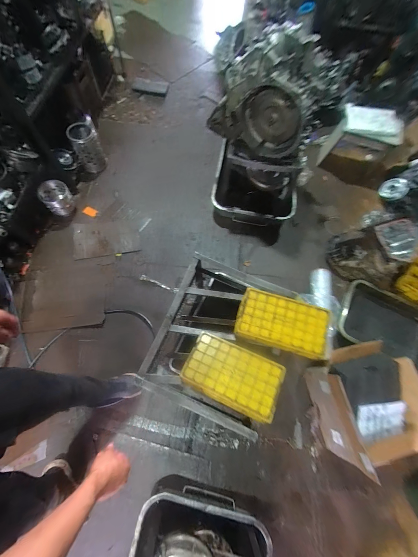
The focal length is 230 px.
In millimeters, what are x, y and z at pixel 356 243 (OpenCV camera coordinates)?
(897, -215, 1398)

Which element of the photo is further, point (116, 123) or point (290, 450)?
point (116, 123)

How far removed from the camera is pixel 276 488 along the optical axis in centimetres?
103.0

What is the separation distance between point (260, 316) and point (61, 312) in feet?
3.61

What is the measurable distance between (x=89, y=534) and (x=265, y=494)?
74.3 cm

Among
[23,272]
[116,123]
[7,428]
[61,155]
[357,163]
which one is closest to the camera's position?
[7,428]

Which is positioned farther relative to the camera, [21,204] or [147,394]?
[21,204]

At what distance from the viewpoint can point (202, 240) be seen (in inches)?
57.36

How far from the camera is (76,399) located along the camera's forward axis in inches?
32.26

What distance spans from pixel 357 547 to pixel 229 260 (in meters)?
1.36

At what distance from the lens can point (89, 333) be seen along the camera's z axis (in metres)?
1.23

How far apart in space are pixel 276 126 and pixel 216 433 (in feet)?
5.10

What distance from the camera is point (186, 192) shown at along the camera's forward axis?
1.70 metres

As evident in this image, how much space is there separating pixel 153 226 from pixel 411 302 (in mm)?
1630

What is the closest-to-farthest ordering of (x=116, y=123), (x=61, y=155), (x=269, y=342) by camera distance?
(x=269, y=342) → (x=61, y=155) → (x=116, y=123)

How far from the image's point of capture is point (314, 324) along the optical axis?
2.948 feet

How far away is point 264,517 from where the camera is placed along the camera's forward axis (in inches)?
38.96

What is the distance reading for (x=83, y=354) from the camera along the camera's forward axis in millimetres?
1179

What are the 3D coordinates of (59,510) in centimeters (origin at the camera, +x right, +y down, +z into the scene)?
(-25.2, 39.2, 38.7)

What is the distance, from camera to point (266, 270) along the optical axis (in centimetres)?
144.3

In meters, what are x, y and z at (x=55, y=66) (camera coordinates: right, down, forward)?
(-1.063, -1.465, 1.584)

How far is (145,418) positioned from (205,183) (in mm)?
1517

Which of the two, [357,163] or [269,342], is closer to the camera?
[269,342]
